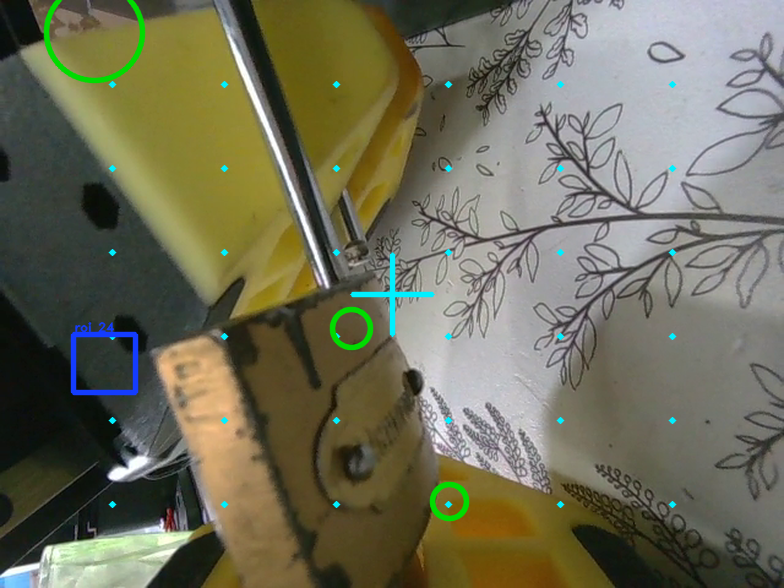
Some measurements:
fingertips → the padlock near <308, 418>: 2 inches
